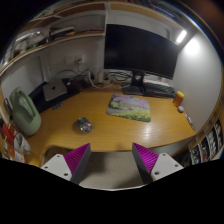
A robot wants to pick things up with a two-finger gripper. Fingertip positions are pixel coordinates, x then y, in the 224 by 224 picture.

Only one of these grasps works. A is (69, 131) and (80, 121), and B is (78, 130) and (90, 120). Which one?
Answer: B

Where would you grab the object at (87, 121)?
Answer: [[78, 130], [89, 120]]

